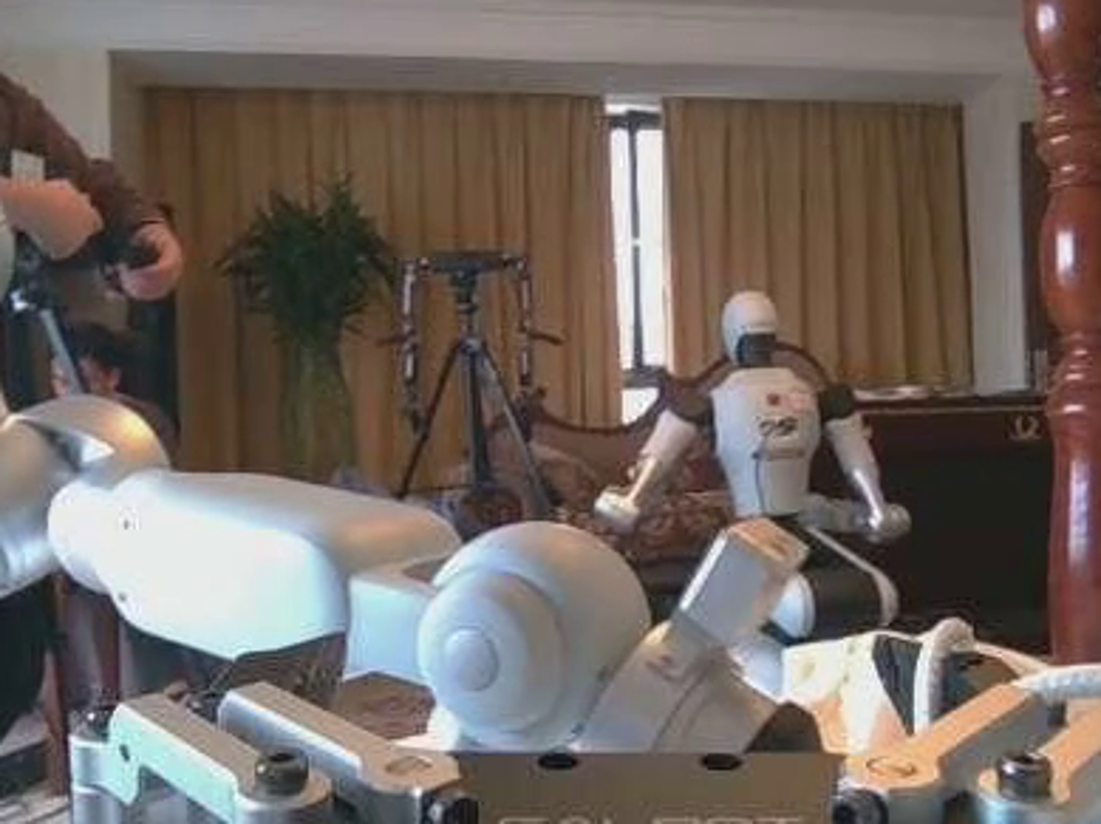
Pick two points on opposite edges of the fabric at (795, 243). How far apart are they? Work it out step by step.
Actual size ≈ 151.9 cm
Edge pixels: (672, 243), (963, 243)
Size in pixels = 963 - 672 = 291 px
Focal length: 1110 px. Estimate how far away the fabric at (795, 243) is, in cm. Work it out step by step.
Distance = focal length × actual size / size in pixels = 1110 × 151.9 / 291 = 579.4 cm
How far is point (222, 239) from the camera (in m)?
4.934
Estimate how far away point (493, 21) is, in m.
4.675
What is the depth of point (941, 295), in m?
5.605
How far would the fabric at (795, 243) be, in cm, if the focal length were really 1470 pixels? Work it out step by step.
Distance = focal length × actual size / size in pixels = 1470 × 151.9 / 291 = 767.3 cm
